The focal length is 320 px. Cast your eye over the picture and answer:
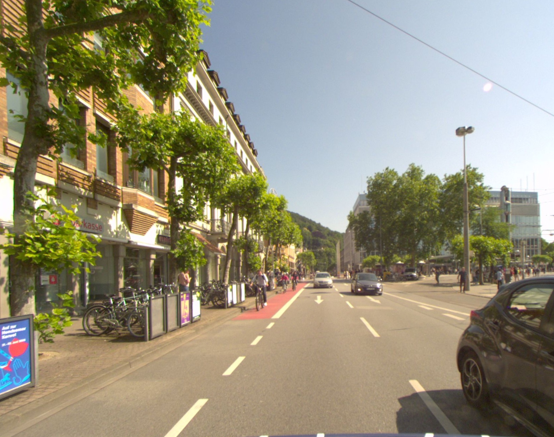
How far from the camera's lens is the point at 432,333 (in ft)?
26.4

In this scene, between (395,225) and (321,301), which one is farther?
(395,225)

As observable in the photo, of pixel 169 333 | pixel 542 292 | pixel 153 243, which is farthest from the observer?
pixel 542 292

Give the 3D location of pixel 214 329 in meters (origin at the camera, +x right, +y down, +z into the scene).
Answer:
(-1.85, 3.40, 9.78)

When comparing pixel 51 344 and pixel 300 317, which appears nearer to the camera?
pixel 51 344

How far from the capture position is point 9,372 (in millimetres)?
4124

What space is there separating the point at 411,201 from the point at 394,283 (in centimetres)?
1202

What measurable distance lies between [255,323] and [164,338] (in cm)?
345

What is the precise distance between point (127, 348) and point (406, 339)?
6.52 m

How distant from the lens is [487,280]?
113ft

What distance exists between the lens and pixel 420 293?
2355 centimetres

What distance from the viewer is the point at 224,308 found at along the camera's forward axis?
13947 millimetres

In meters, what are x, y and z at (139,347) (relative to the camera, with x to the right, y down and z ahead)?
(-3.00, 2.88, 7.28)

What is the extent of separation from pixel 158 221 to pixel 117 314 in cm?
920

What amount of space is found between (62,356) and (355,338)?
6310mm

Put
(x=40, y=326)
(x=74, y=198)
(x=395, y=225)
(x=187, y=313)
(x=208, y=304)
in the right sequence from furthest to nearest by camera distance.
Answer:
(x=395, y=225) > (x=208, y=304) > (x=74, y=198) > (x=187, y=313) > (x=40, y=326)

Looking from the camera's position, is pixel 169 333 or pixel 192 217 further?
pixel 192 217

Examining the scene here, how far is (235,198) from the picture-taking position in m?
16.8

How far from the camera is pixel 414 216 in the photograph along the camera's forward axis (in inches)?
1596

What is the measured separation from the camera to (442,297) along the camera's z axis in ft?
66.8

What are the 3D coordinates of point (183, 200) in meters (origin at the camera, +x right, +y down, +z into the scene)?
(-3.20, -0.57, 12.36)

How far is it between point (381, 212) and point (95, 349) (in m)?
44.2

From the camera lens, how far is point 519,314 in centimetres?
270
